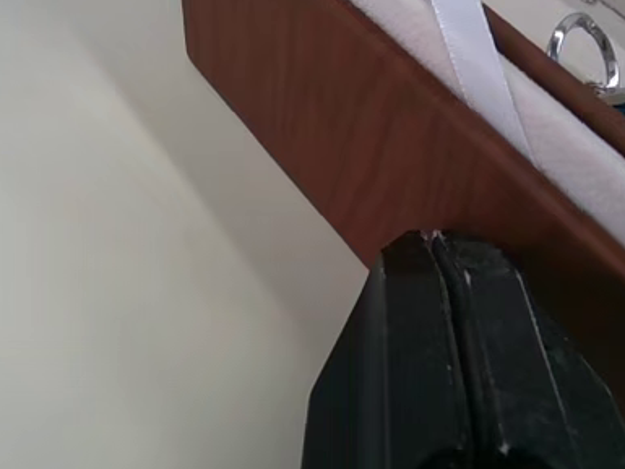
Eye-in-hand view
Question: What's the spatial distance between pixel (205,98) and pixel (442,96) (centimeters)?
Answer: My estimate is 8.0 centimeters.

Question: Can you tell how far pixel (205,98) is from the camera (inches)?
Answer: About 6.1 inches.

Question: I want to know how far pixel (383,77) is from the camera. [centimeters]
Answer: It's about 9.6 centimeters away.

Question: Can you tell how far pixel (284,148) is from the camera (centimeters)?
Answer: Around 13.7 centimeters.

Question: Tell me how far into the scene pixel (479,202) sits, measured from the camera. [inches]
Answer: It's 3.5 inches away.

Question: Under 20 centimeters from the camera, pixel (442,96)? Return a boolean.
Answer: true

